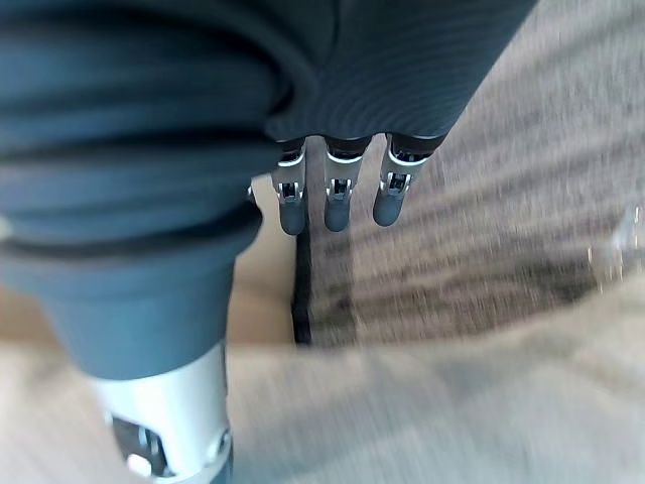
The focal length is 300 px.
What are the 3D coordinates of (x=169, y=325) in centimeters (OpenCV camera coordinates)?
(-2.8, 1.3, 5.8)

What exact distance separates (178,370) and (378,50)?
77 millimetres

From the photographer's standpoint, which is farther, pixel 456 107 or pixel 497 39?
pixel 456 107

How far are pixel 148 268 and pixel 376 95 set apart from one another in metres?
0.065

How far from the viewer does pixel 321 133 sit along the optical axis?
0.289ft

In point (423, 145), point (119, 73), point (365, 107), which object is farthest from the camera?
point (423, 145)

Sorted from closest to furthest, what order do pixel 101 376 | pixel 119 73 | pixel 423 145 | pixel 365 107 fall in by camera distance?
pixel 119 73 < pixel 101 376 < pixel 365 107 < pixel 423 145

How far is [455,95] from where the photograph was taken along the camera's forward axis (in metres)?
0.085

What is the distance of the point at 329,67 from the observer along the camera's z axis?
6.2 cm

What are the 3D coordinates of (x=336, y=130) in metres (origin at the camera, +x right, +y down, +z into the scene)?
(0.006, -0.036, 0.087)

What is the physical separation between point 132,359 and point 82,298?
1.5cm

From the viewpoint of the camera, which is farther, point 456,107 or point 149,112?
point 456,107

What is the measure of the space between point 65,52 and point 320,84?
46mm

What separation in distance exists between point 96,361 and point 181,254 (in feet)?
0.088

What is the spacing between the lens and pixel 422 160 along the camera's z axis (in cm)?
13.9

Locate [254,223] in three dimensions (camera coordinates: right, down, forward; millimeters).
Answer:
(-13, -7, 65)

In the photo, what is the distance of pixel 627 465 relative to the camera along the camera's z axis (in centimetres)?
11.0

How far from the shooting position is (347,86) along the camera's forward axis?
70 mm

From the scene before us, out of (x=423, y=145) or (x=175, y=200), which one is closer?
(x=175, y=200)

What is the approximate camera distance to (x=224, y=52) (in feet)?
0.134

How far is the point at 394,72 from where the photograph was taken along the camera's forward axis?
6.9 cm

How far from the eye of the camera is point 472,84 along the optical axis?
0.272 ft
